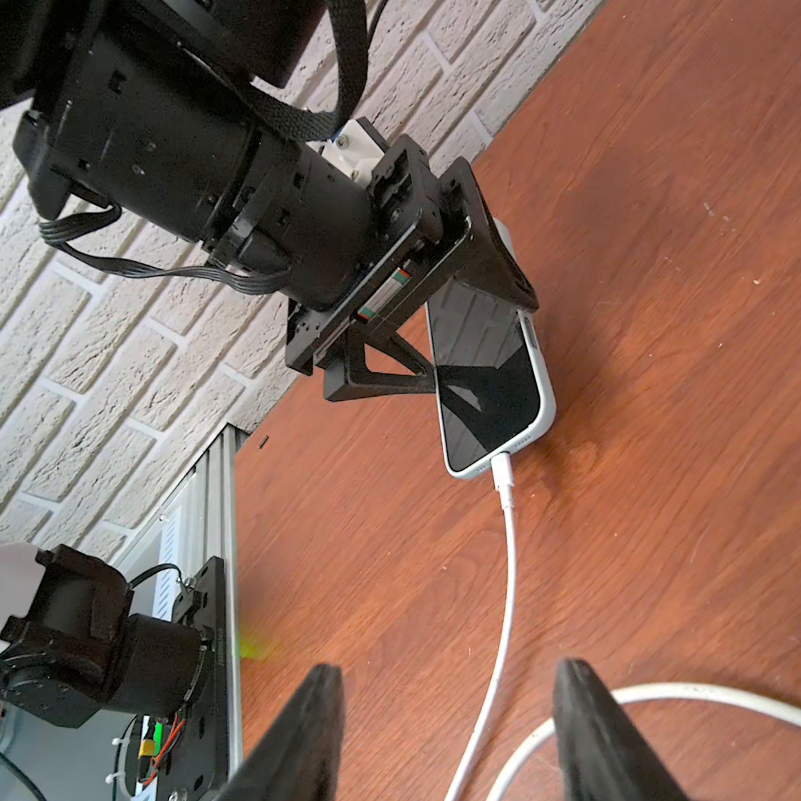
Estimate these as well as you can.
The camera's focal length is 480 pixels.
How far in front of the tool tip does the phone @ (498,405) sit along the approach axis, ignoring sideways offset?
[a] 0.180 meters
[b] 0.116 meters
[a] 0.180 meters
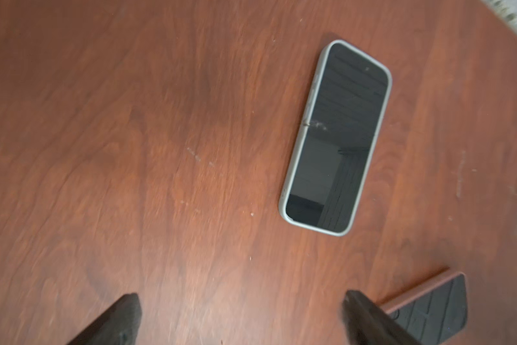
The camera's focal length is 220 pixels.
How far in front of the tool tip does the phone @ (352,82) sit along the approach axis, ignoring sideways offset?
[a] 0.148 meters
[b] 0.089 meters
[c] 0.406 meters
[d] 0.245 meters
[a] 0.148 meters
